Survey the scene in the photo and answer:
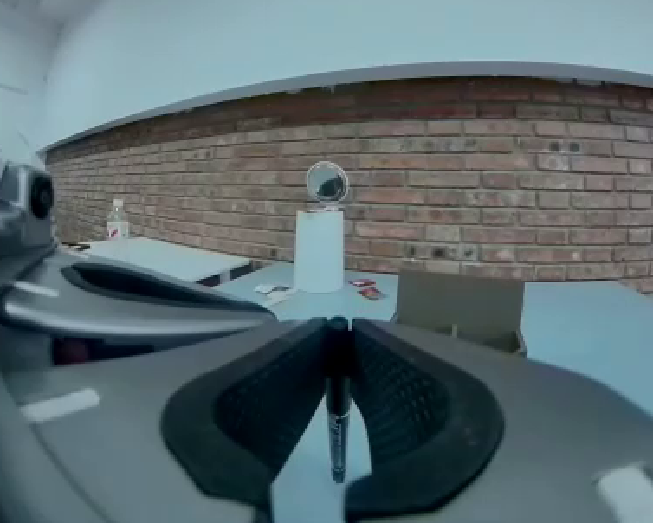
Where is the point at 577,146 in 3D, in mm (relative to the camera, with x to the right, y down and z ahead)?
(784, -308, 558)

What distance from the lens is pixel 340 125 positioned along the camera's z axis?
813 millimetres

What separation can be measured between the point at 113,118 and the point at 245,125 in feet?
3.06

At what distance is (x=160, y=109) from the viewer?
3.208 feet

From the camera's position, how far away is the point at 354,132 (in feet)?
2.63

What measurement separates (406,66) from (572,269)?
0.82 m

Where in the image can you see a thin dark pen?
(336, 423)

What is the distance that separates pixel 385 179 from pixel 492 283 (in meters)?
0.60

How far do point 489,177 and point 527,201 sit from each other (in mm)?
142

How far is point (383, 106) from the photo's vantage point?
747mm

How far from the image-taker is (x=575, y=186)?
590mm

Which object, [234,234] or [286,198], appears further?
[234,234]

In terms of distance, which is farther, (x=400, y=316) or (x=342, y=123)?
(x=342, y=123)

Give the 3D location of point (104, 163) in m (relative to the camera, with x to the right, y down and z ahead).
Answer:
(-1.523, -0.573, 1.394)

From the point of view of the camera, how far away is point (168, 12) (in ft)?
2.75

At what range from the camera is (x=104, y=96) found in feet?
3.70

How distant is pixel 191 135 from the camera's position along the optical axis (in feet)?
3.46
